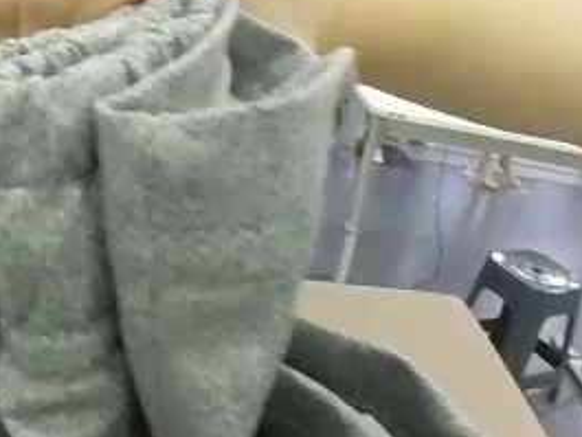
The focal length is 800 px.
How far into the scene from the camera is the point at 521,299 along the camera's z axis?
2198 millimetres

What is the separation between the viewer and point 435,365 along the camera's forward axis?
814 mm

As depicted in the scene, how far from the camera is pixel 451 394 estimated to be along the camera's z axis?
0.77 m

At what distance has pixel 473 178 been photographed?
13.857 feet

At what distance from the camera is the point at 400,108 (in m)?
1.83

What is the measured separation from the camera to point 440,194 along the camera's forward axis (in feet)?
12.83

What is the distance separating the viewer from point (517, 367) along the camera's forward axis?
7.290 ft

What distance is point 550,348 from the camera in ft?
7.68

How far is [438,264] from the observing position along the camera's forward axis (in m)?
3.16
